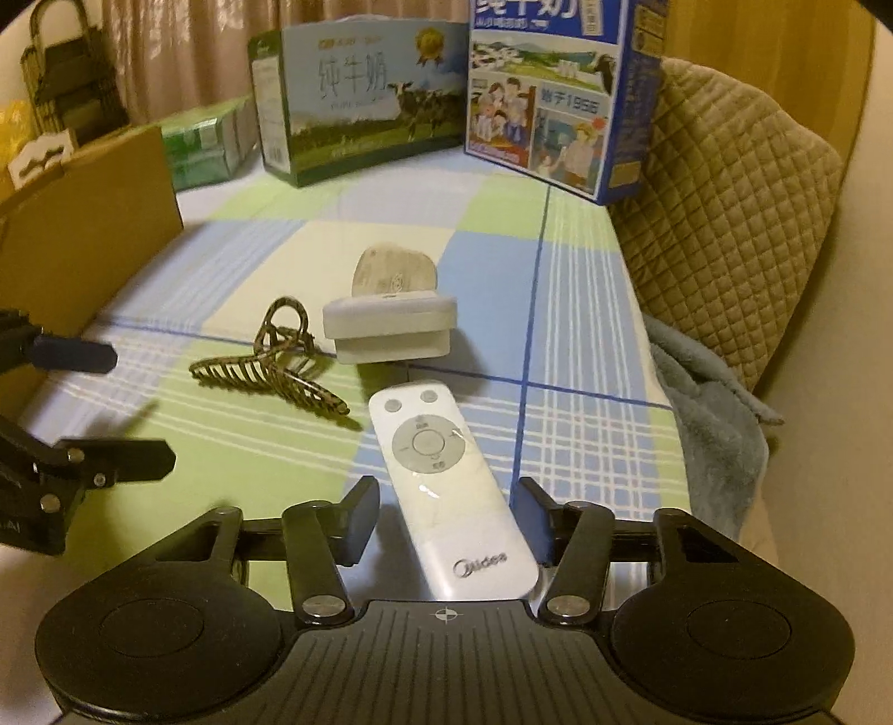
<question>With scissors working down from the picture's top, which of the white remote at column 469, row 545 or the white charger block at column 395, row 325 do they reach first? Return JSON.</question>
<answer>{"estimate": "the white charger block"}</answer>
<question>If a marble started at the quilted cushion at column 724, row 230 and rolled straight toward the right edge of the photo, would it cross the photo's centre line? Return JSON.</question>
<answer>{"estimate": "no"}</answer>
